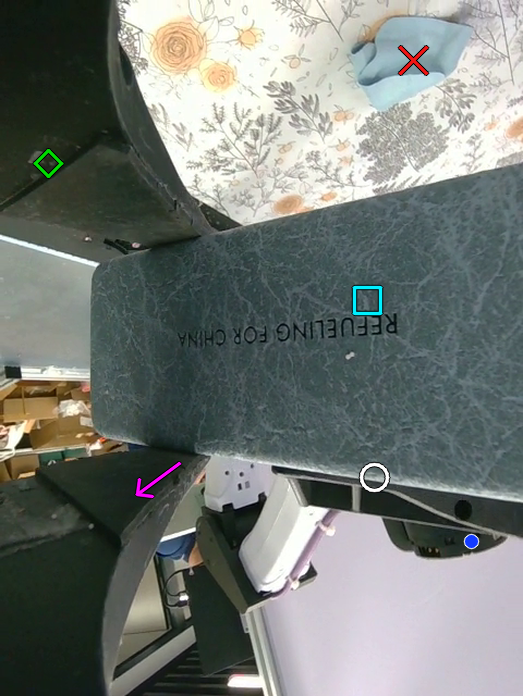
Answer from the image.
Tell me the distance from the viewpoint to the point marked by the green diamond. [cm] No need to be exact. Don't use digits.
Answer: eight centimetres
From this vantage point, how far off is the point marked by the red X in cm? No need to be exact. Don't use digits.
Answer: thirty-six centimetres
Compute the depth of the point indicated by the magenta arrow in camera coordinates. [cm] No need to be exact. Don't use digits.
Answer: ten centimetres
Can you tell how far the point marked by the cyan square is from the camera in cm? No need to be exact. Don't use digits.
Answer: ten centimetres
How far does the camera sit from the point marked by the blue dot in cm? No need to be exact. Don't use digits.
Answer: twenty-four centimetres
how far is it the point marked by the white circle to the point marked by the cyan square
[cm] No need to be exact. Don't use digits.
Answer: four centimetres
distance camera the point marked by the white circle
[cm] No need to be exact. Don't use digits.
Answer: ten centimetres
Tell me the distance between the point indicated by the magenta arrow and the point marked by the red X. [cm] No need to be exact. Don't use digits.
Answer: forty-two centimetres
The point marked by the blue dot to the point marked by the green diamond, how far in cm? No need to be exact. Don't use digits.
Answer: twenty-seven centimetres
